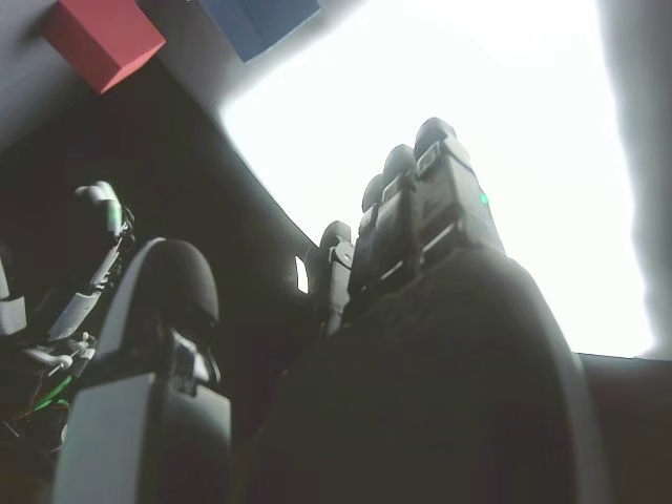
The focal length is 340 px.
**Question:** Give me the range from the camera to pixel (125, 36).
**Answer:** Roughly 13 in.

